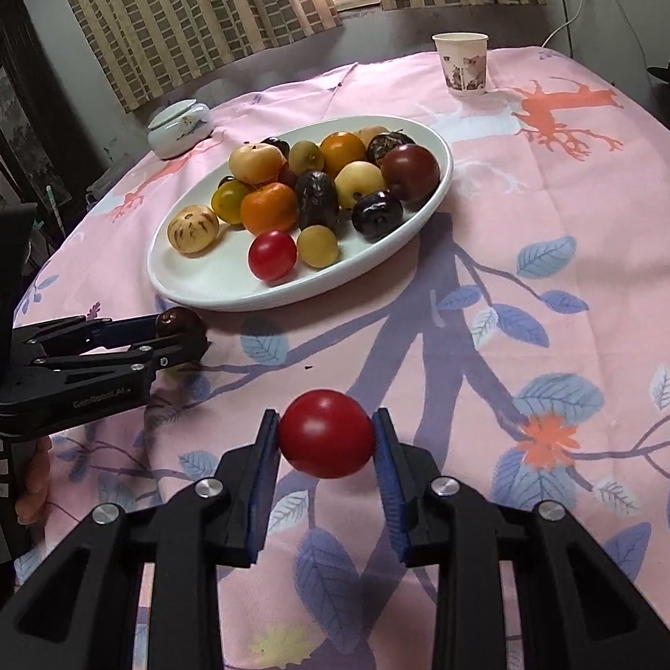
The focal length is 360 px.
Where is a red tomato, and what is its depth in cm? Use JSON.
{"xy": [325, 431], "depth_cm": 10.5}
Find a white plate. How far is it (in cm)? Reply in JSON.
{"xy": [218, 281], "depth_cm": 25.4}
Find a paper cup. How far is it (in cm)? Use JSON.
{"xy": [464, 52], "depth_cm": 31.3}
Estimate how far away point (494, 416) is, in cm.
14.1
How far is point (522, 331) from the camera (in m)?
0.160
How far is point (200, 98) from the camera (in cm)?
111.4
